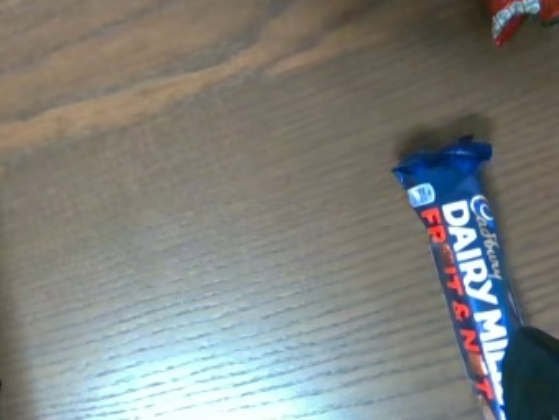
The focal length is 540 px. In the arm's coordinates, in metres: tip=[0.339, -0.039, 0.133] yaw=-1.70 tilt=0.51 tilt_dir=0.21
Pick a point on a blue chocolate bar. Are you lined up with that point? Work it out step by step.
Blue chocolate bar: at (438, 178)
Going straight down, the gripper lands at: (299, 273)
Offset right in the picture ≈ 0.055 m
Offset up in the picture ≈ 0.040 m
Picture right, in the arm's axes = (cos(yaw), sin(yaw)) = (cos(-1.70), sin(-1.70)) = (-0.129, -0.992)
Picture up, in the arm's axes = (-sin(yaw), cos(yaw)) = (0.992, -0.129)
Move = offset right × picture right + offset up × picture up = 0.055 × (-0.129, -0.992) + 0.040 × (0.992, -0.129) = (0.033, -0.060) m
Goal = tip + move = (0.339, -0.039) + (0.033, -0.060) = (0.372, -0.099) m
Length of the move = √(0.033² + (-0.060)²) = 0.068 m
Lined up (within 0.02 m)? 0.068 ≥ 0.02, so no
